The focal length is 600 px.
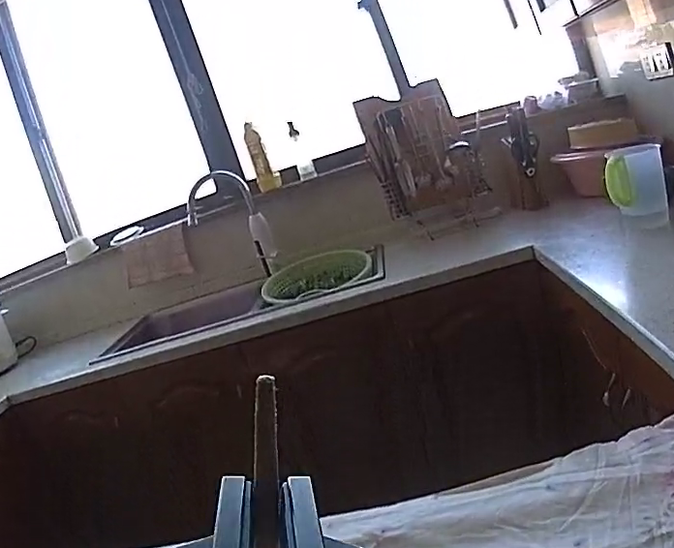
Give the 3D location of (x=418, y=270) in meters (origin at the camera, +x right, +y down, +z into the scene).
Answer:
(0.186, -0.009, 1.353)

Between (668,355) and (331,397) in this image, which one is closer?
(668,355)

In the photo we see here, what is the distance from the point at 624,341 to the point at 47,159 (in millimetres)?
2000

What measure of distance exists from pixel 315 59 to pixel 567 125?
0.837 m

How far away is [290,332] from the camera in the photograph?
1343 millimetres

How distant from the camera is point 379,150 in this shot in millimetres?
1606

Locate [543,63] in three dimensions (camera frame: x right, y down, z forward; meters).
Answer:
(0.692, -0.700, 1.808)

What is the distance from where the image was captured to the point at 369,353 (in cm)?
134.2

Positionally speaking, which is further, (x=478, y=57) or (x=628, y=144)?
(x=478, y=57)

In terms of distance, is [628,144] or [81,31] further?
[81,31]

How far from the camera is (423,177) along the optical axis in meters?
1.584

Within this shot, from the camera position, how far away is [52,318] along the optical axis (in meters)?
1.961

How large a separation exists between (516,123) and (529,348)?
62.3cm

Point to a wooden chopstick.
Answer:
(266, 547)

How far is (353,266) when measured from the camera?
1.566m

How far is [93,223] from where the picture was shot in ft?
6.849

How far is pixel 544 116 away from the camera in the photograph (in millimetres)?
1665

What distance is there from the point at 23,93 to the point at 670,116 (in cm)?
216.0
